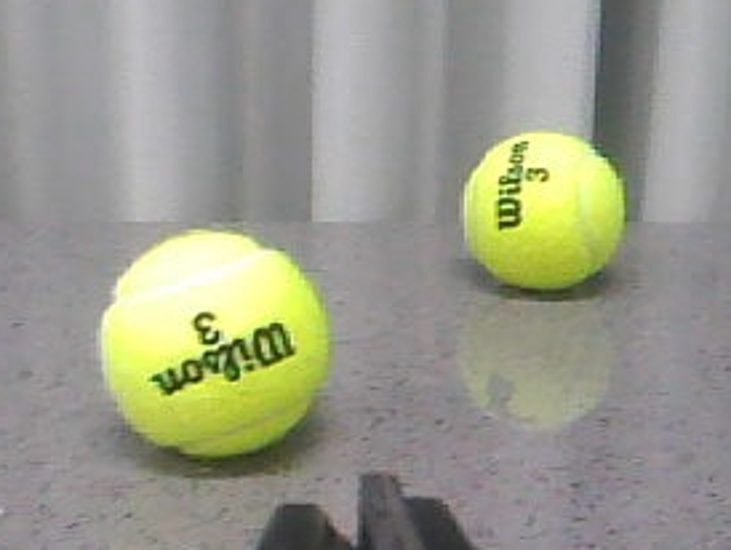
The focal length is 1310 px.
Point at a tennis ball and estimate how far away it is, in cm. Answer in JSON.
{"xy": [217, 335], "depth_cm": 36.6}
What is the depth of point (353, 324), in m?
0.517
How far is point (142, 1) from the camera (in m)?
0.618
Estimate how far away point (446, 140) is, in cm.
67.2
